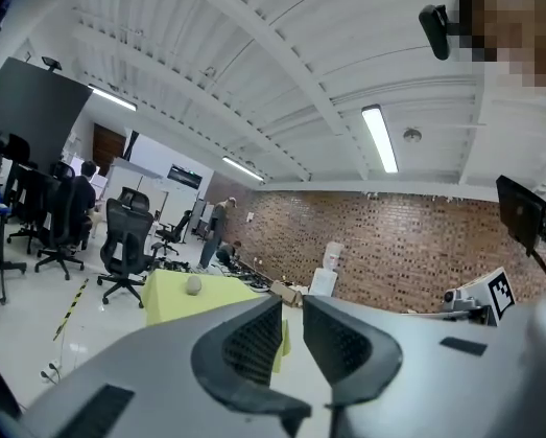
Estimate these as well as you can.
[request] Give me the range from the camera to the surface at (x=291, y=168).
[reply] 3.508m from the camera.
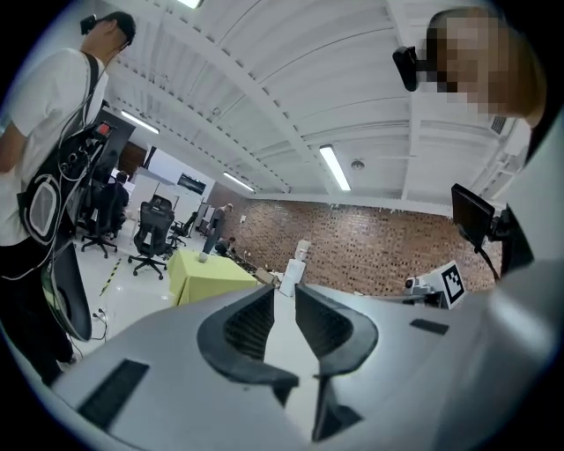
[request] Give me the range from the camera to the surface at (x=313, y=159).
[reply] 2.435m from the camera.
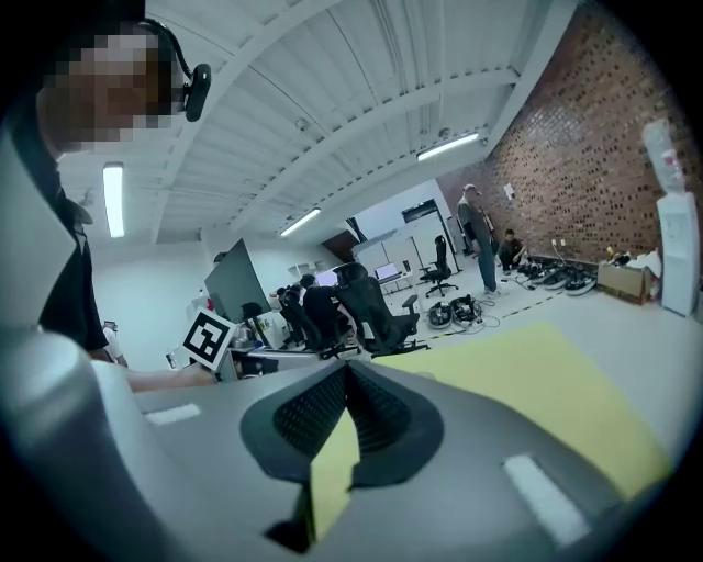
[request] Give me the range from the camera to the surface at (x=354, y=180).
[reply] 3.306m from the camera.
